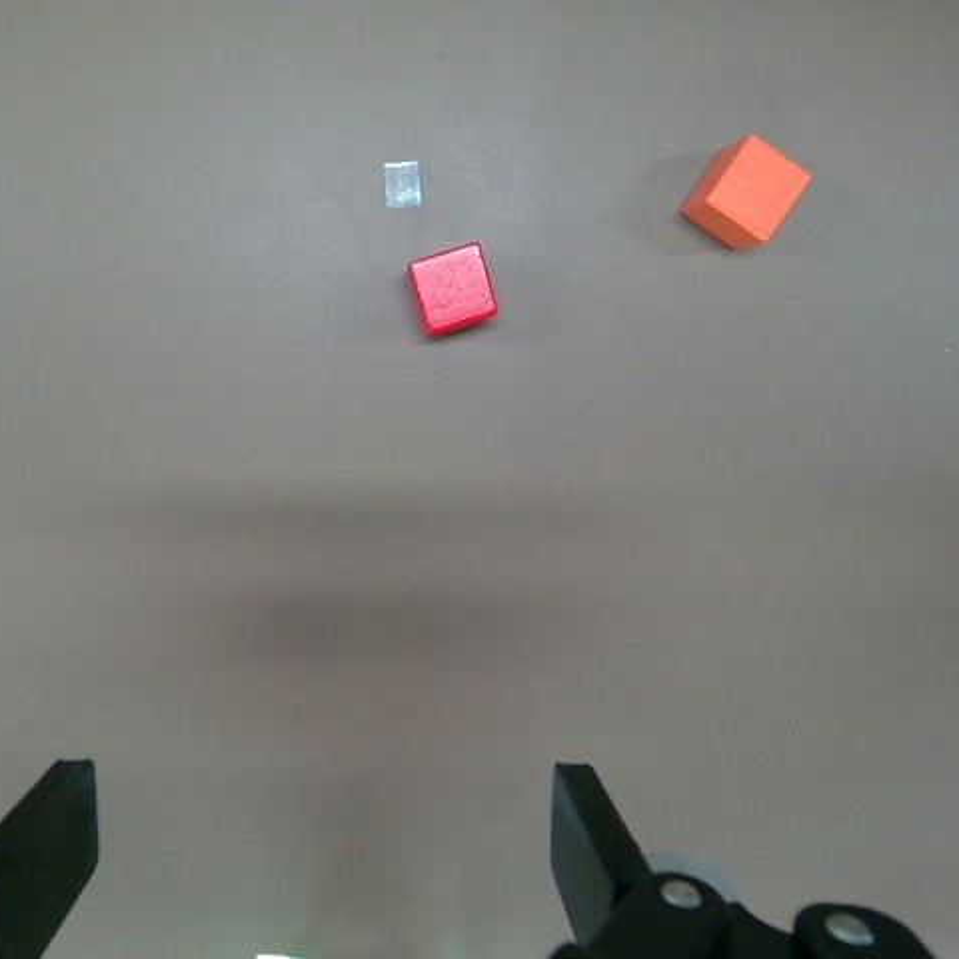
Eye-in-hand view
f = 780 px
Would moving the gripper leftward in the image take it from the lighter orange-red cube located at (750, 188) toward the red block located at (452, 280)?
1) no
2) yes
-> 2)
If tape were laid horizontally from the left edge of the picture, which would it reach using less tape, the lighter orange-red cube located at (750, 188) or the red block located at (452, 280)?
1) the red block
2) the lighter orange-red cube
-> 1)
